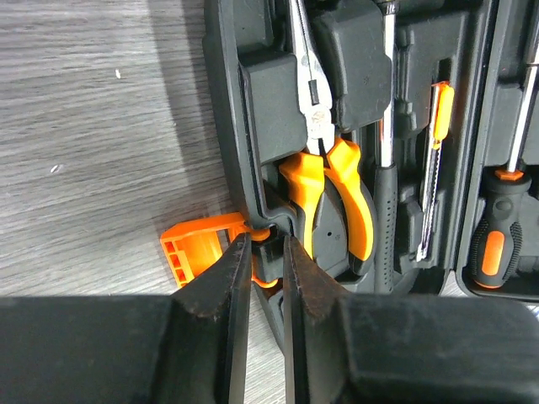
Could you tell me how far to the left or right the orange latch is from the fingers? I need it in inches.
left 1.3 inches
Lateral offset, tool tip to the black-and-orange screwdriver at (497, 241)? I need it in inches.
right 6.4 inches
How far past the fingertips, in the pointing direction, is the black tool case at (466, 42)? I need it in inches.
3.6 inches
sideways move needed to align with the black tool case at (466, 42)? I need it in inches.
right 4.1 inches
